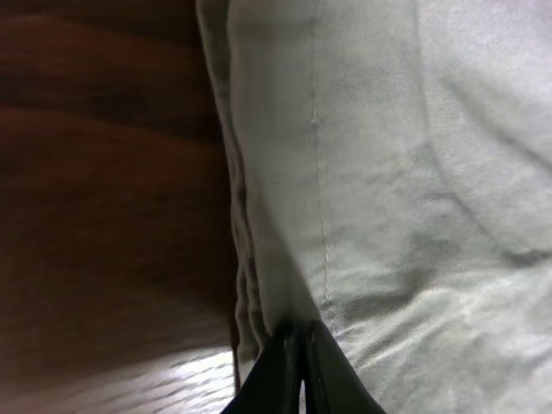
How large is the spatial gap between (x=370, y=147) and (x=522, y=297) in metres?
0.10

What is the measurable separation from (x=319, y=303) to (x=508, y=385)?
113 mm

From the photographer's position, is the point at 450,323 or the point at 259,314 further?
the point at 450,323

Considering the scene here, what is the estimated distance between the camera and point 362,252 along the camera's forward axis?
99 mm

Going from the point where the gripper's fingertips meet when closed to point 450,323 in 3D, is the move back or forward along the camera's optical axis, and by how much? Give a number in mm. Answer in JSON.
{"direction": "forward", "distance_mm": 28}

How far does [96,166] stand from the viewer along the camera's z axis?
0.07 m

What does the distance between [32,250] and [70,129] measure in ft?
0.08

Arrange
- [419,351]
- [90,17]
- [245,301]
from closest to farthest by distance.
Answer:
[90,17], [245,301], [419,351]

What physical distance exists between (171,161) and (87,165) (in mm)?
15

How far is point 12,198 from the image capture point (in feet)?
0.22

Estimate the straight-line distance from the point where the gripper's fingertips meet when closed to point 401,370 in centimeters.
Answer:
4.7

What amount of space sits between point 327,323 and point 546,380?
0.438ft

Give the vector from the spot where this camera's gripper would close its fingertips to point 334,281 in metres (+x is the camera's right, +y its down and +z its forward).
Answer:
(0.009, -0.014, 0.003)

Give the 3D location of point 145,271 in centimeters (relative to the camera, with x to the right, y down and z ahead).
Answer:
(-2.7, 1.4, 8.0)

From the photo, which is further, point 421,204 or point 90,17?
point 421,204

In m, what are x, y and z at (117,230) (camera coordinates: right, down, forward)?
(-0.031, 0.005, 0.075)

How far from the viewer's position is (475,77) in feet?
0.32

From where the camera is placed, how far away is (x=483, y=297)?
126 mm

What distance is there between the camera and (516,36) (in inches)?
3.82

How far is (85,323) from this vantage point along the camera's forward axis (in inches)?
3.09

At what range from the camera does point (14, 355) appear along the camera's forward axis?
0.07 m

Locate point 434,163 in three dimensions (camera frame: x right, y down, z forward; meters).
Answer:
(0.043, -0.012, 0.099)

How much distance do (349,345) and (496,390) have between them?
89 mm

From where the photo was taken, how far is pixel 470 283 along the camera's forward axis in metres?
0.12

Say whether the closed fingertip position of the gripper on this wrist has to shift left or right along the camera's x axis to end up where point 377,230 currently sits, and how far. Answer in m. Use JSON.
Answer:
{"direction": "right", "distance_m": 0.021}

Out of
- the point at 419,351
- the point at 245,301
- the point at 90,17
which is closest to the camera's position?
the point at 90,17

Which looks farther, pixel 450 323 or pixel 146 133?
pixel 450 323
